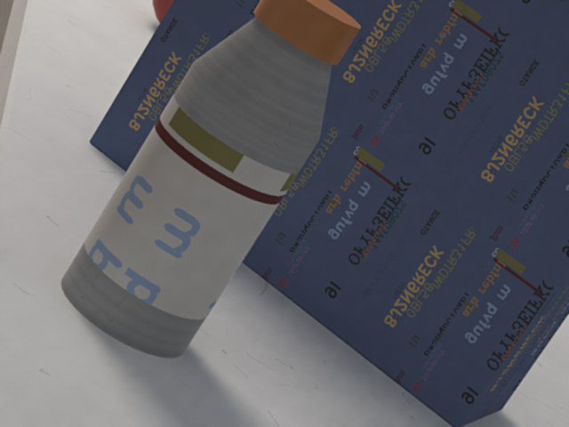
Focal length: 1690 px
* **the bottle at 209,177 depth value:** 499 mm
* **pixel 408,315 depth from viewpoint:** 629 mm
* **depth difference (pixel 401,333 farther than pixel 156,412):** 149 mm
